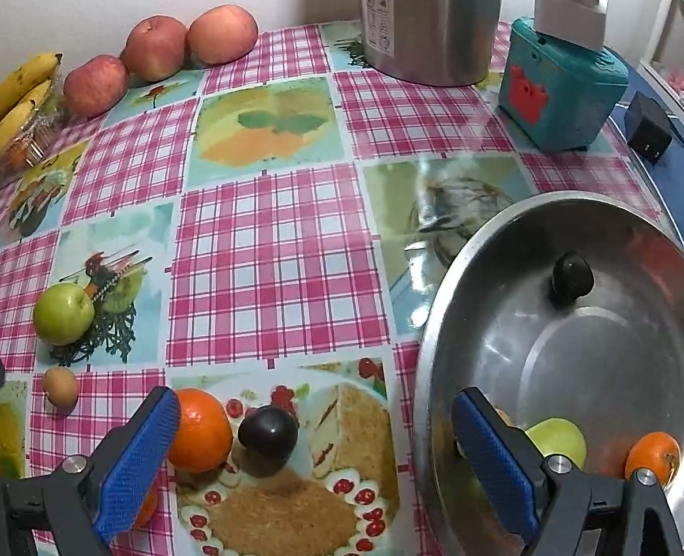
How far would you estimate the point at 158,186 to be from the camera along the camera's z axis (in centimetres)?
23.2

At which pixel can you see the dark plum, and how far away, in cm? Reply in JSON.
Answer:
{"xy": [267, 436], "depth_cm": 13.8}

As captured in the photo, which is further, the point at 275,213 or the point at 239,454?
the point at 275,213

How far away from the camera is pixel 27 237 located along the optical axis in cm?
22.6

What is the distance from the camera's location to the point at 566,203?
0.169 m

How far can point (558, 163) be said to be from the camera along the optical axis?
0.734 ft

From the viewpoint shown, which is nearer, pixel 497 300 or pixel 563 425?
pixel 563 425

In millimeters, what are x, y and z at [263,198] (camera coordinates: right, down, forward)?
(-49, -51, 219)

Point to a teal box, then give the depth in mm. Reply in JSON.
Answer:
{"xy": [560, 90], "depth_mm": 177}

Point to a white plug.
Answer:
(570, 16)

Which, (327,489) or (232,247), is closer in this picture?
(327,489)

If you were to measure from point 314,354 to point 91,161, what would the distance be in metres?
0.277

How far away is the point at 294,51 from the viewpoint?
1.012ft

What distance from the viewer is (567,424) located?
0.124m

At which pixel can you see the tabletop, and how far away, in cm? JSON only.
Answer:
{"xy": [275, 254], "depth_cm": 19.9}

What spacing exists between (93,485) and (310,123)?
25.4 centimetres

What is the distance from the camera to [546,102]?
195 mm

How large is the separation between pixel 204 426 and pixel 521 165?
25.2cm

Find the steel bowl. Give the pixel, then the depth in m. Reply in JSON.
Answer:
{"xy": [604, 358], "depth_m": 0.160}

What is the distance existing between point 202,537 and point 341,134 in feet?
0.871

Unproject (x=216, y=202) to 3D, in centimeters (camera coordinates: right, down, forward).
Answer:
(-8.2, -5.1, 22.0)

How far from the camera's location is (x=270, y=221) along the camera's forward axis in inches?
8.27
